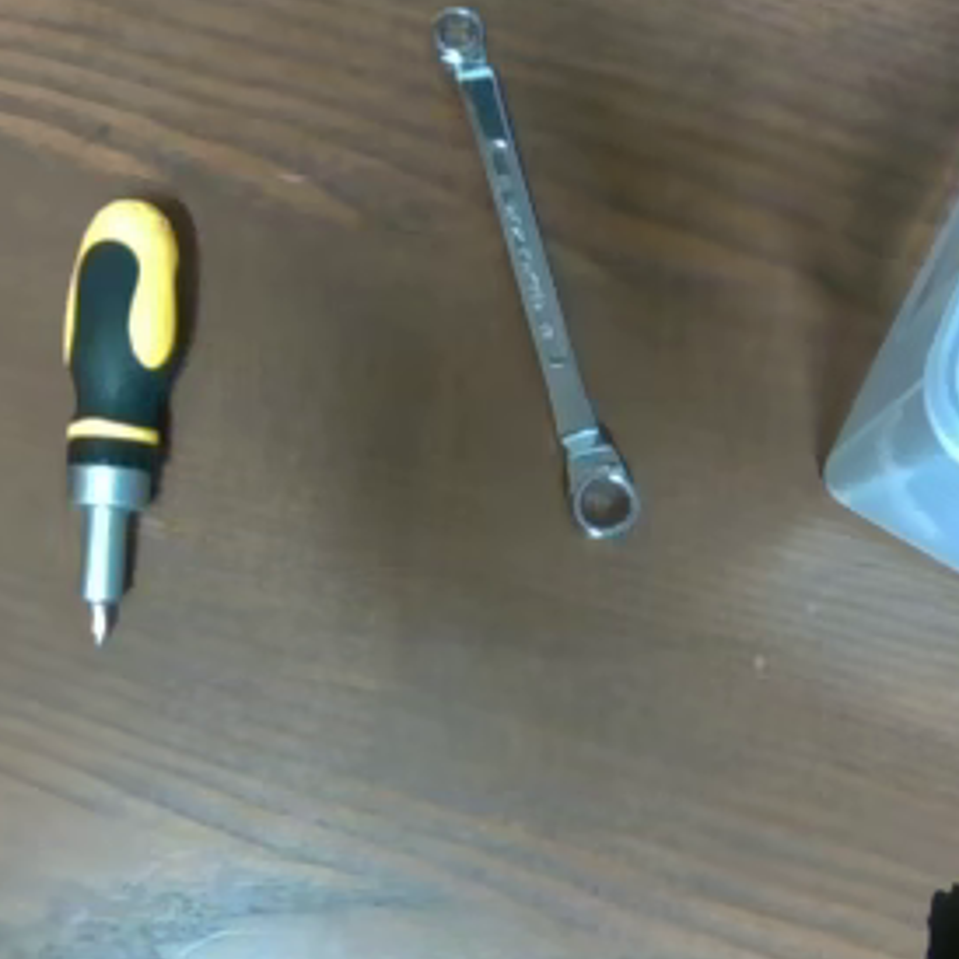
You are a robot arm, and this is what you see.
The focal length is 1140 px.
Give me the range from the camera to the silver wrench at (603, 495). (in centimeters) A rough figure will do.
Roughly 32 cm.
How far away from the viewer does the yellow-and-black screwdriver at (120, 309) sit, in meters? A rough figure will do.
The camera is 0.30 m from the yellow-and-black screwdriver at (120, 309).
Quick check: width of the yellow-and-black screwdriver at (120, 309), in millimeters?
24 mm, roughly.
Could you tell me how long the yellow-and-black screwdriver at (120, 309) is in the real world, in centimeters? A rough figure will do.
around 11 cm
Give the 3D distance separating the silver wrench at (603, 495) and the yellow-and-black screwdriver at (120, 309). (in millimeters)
It comes to 141 mm.
